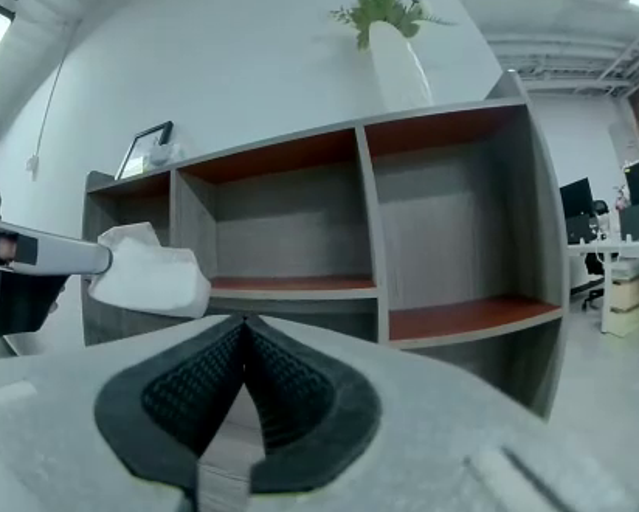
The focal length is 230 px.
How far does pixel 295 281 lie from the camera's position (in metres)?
0.38

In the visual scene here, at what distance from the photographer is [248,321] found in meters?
0.11

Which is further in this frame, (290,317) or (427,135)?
(290,317)

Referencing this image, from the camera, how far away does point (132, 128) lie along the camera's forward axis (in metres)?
0.48

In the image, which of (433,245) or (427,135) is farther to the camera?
(433,245)

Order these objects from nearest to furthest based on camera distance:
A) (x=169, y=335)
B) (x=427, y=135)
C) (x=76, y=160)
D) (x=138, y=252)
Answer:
(x=169, y=335)
(x=138, y=252)
(x=427, y=135)
(x=76, y=160)

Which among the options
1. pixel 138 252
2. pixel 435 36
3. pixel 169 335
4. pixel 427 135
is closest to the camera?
pixel 169 335

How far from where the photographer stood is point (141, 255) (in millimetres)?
161

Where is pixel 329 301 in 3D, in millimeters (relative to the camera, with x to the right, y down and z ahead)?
(18, 78, 416)

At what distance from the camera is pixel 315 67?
0.40 m

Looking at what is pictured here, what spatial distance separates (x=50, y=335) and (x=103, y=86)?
1.14m

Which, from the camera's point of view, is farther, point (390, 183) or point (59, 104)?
point (59, 104)

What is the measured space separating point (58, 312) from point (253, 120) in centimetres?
106.2

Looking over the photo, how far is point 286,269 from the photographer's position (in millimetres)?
437

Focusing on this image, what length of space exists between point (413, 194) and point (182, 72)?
26.56 inches

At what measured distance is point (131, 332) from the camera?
1.633 feet

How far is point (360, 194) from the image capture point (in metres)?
0.41

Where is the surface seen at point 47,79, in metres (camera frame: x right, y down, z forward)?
(-1.913, -1.207, 0.625)

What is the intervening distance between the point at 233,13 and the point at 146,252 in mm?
740

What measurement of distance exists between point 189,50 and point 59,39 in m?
2.00

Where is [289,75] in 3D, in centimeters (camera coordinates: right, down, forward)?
(-4.5, -38.6, 41.1)

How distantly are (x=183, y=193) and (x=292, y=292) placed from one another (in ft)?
0.82

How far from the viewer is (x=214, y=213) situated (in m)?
0.45
